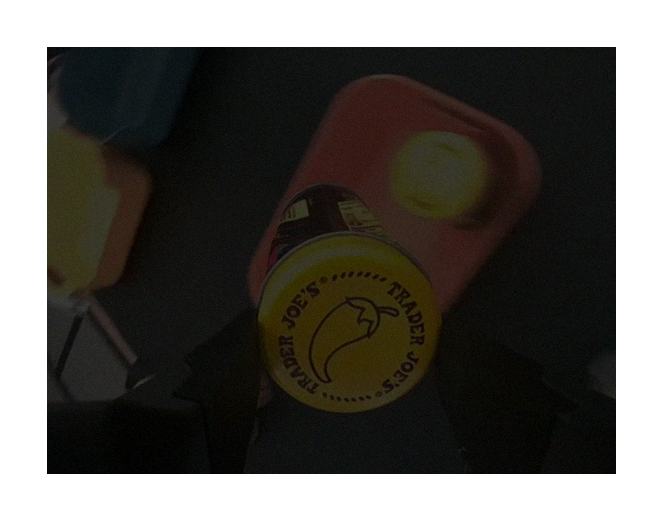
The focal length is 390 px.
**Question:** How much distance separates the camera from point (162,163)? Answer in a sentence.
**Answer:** Its depth is about 492 mm.

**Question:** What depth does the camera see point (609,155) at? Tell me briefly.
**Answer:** Close to 269 mm.

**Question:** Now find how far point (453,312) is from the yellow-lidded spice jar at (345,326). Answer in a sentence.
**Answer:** I get 246 mm.

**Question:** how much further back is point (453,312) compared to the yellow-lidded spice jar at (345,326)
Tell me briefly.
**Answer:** Estimated 224 mm.

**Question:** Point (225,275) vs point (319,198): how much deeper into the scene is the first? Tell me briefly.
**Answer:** About 293 mm.

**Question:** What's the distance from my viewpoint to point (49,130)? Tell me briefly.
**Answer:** Roughly 473 mm.

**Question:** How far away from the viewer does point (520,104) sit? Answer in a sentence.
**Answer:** It's roughly 295 mm from the lens.

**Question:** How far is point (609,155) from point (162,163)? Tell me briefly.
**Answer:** Best guess: 471 mm.

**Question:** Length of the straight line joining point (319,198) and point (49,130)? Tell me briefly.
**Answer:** Around 500 mm.

